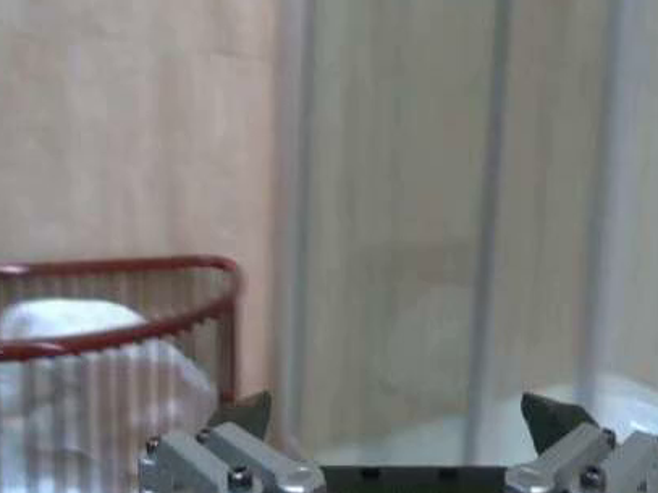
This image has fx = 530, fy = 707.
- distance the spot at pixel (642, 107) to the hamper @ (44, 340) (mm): 1117
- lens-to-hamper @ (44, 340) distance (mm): 438
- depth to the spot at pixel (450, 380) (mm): 922
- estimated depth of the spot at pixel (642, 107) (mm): 1057
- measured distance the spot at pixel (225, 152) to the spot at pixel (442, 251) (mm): 382
